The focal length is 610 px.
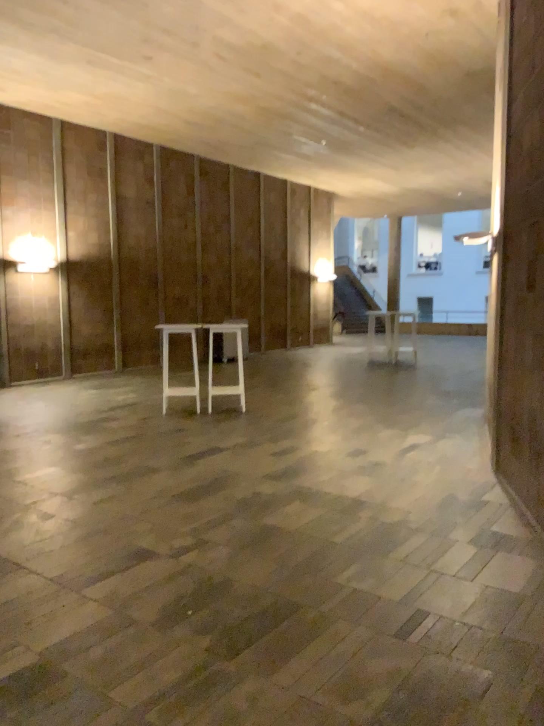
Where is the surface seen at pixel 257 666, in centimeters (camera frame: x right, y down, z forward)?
(-6, 129, 257)

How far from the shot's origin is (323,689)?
2.42 m

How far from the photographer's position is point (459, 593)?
3.18 m

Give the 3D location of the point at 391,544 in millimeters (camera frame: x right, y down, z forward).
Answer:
(732, 1140, 3775)

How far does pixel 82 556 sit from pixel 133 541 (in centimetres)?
33

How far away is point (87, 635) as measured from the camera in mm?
2803

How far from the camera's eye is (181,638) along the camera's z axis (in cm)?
278

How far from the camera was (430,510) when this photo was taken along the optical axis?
4320 mm

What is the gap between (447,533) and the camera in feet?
12.9

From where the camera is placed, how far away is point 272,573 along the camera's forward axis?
11.2ft

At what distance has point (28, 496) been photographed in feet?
15.4

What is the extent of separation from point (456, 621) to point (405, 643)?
0.34 meters

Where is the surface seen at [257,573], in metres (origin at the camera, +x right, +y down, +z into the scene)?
(-0.09, 1.19, 3.41)

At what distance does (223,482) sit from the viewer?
498 cm
